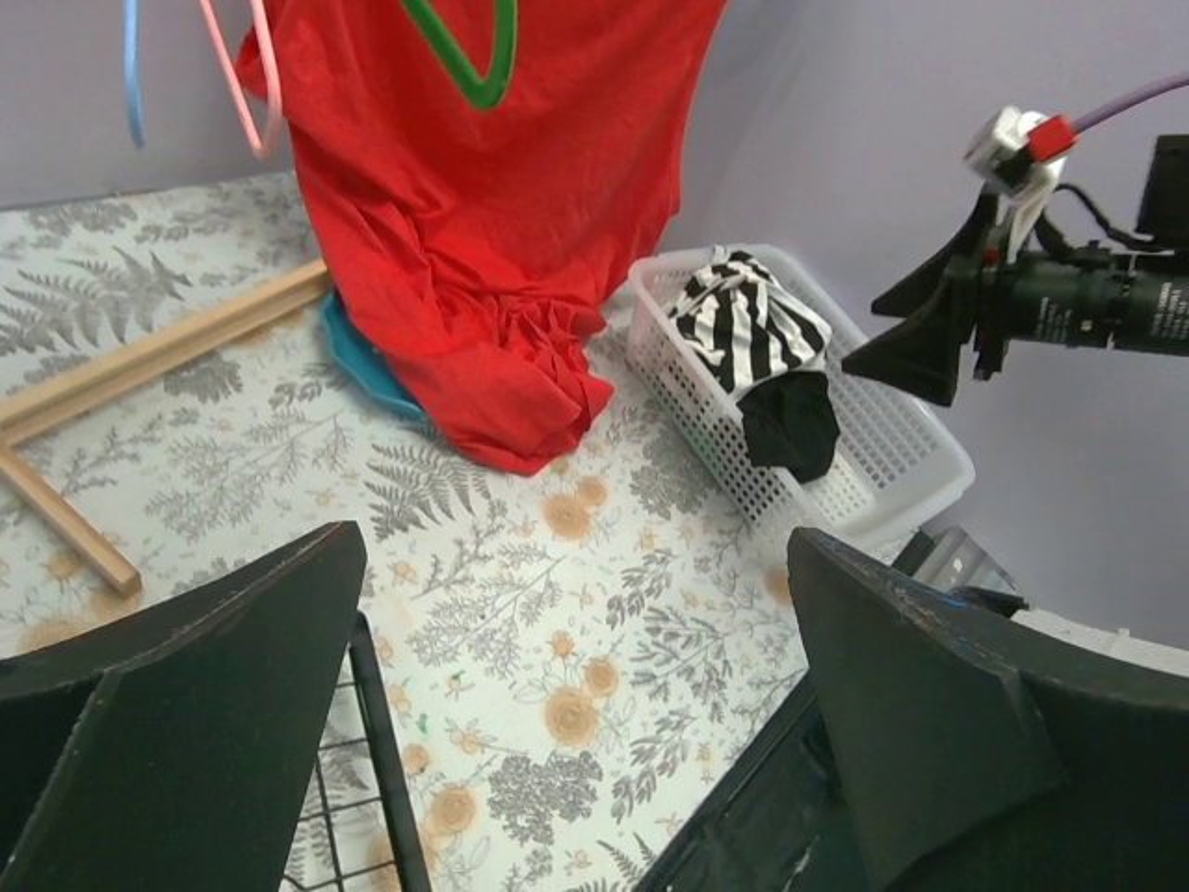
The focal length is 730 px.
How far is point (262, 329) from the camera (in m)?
0.618
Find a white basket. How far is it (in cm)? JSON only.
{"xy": [901, 469], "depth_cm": 78.8}
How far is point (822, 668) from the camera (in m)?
0.129
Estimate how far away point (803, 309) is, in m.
0.750
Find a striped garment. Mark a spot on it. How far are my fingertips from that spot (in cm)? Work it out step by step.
Where the fingertips would meet: at (573, 541), depth ≈ 14.9 cm
Striped garment: at (749, 329), depth ≈ 72.4 cm
Forward = object depth - fingertip depth = 72.4 - 14.9 = 57.5 cm
Right of the fingertips ≈ 17.0 cm
Down from the fingertips ≈ -14.0 cm
Straight-line distance = √(forward² + right² + down²) = √(57.5² + 17.0² + (-14.0)²) = 61.6 cm
